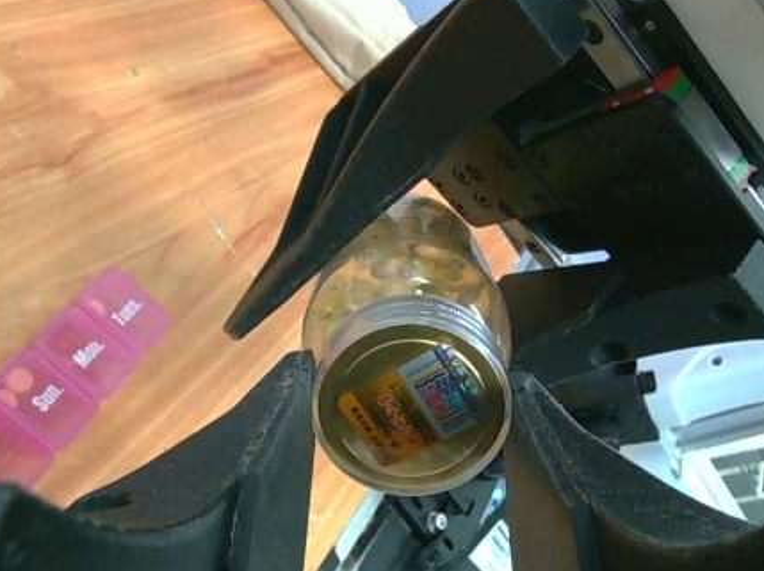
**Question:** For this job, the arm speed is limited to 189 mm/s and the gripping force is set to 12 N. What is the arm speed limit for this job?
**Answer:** The arm speed limit is 189 mm/s.

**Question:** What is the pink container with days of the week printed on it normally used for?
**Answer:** Organizing pills by day

**Question:** Tell me whether the pink pill box located at [24, 388] is left or right of the end effector.
**Answer:** Measured against the claw, the pink pill box located at [24, 388] lies left.

**Question:** Would the gripper still be short of the pink pill box located at [24, 388] after advancing 100 mm in the direction it points? True or false?
**Answer:** false

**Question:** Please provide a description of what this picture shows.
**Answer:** Black gripper fingers surround a clear jar with a gold-colored lid bearing a label, above a wooden surface on which a pink pill organizer rests.

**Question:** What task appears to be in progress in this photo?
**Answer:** Gripping and moving a jar

